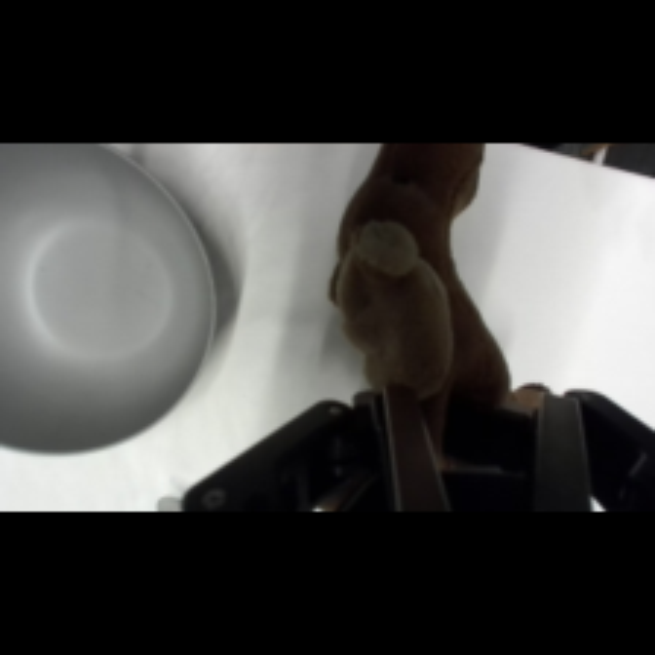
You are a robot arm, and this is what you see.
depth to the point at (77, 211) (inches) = 9
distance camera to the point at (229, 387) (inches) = 10
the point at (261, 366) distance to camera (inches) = 10
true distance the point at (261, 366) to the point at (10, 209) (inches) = 7
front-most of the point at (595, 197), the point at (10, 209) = point at (10, 209)
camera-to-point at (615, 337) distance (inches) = 11
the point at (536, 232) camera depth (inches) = 10
